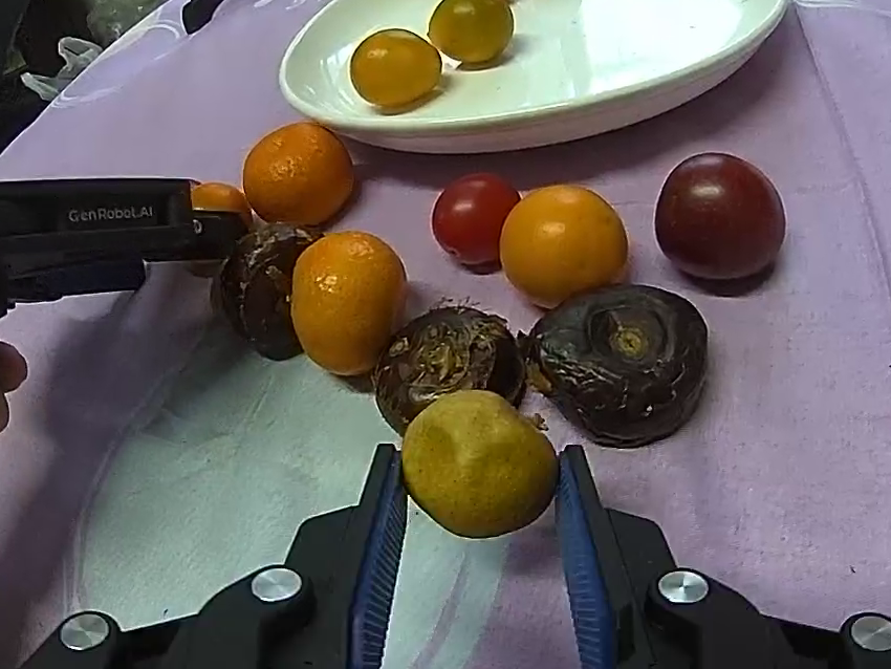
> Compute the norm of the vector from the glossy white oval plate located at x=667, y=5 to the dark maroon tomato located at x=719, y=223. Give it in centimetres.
Approximately 19.1 cm.
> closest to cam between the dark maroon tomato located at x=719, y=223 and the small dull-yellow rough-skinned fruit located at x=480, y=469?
The small dull-yellow rough-skinned fruit.
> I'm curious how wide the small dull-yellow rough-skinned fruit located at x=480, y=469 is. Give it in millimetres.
Approximately 28 mm.
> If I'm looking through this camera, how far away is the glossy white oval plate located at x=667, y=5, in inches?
Approximately 11.9 in.
